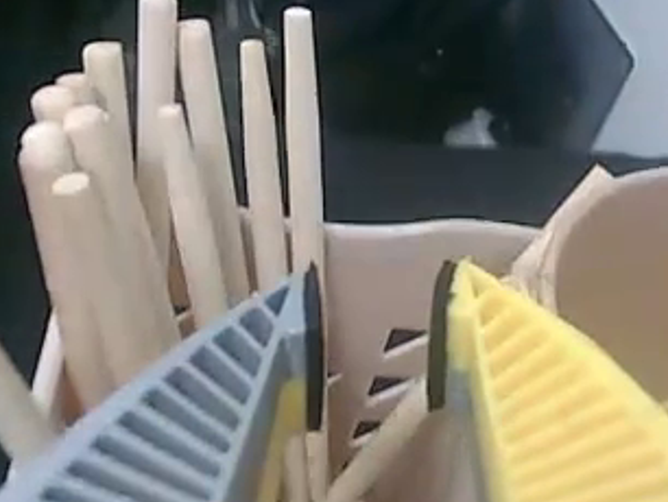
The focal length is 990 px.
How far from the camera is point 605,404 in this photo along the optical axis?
0.103 meters

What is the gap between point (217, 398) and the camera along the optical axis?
0.109 meters

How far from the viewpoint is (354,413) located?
235 mm

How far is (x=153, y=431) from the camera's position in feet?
0.341

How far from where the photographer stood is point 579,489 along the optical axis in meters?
0.094

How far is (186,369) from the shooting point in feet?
0.369

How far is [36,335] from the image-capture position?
340mm

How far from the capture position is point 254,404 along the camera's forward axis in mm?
109

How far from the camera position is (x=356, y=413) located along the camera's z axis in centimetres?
23.5

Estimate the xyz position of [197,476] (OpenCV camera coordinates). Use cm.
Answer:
(-1.3, 2.1, 9.8)
